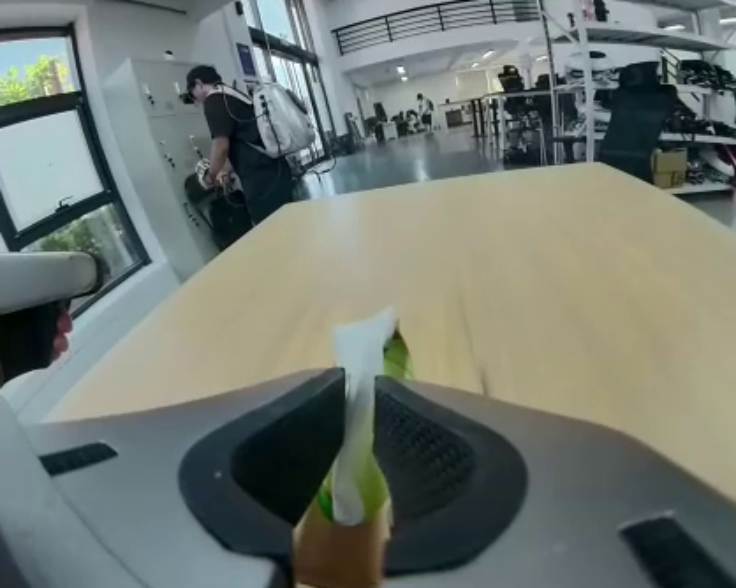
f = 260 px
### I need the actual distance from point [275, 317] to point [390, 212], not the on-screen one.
36.2 cm

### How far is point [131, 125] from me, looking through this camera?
119.3 cm

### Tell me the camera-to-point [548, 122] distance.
308.4 cm

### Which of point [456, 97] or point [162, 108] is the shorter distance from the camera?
Point [162, 108]

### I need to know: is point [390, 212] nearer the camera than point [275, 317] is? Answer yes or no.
No

